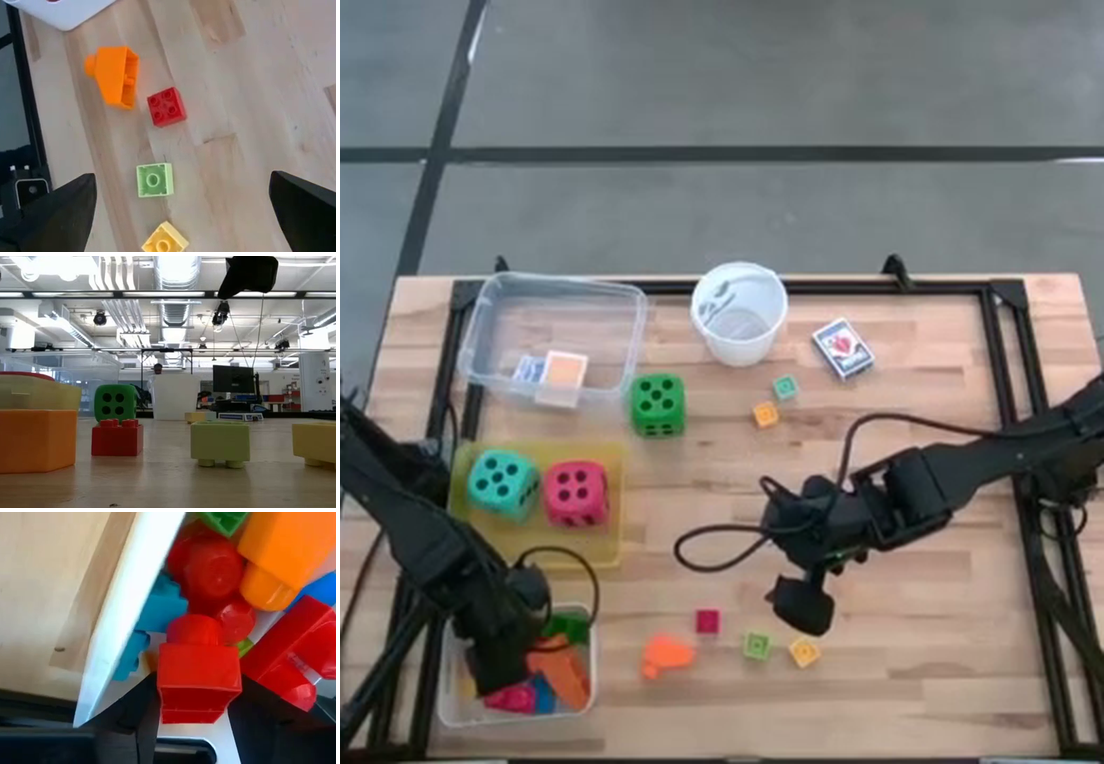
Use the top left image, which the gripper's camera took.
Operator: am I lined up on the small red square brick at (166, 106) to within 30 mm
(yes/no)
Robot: yes
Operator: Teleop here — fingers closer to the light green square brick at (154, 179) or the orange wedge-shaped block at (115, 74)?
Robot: light green square brick
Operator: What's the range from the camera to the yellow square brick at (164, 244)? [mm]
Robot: 262
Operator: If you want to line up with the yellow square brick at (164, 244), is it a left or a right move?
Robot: left
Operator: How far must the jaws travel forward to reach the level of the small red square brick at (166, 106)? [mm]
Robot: 176
